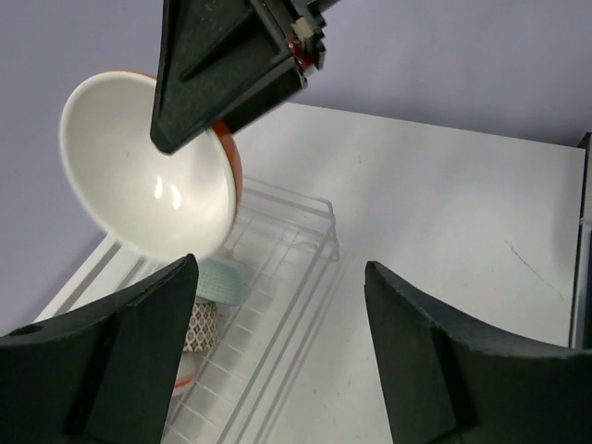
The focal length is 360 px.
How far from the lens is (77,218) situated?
23.62 inches

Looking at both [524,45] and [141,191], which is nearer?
[141,191]

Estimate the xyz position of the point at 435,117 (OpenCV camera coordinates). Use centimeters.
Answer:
(26.6, -20.3, 68.2)

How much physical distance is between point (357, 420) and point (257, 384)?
128mm

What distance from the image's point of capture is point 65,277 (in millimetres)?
609

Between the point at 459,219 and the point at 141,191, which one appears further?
the point at 459,219

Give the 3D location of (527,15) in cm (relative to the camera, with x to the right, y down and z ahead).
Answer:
(32.3, -29.0, 49.6)

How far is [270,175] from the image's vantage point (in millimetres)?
661

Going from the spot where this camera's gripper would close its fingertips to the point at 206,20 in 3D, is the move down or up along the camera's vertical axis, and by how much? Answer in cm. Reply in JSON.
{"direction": "up", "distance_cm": 10.7}

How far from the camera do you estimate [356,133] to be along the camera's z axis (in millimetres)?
685

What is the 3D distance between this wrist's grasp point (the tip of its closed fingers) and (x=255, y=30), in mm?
103

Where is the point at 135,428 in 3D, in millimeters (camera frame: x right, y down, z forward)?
(-42, 54, 94)

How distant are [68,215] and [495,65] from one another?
72.4 cm

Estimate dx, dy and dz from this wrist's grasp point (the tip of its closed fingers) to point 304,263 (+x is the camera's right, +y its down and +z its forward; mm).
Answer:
(21, 40, 393)

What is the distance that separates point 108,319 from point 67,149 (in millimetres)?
170

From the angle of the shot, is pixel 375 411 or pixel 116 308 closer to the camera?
pixel 116 308

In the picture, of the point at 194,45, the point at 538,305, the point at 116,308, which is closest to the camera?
the point at 116,308

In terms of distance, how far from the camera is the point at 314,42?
177mm

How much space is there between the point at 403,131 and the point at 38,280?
669 mm

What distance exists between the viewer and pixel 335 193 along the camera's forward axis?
1.999 ft

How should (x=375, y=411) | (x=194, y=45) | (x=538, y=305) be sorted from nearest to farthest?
(x=194, y=45) → (x=375, y=411) → (x=538, y=305)

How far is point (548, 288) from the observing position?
0.457 m

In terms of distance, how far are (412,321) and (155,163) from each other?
0.199m

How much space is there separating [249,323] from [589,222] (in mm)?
491

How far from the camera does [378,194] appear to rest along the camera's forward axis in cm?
59.2

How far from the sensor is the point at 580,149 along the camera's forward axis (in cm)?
57.1

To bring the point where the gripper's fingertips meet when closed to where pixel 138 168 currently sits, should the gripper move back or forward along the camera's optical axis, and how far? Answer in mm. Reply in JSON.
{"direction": "forward", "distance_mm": 85}
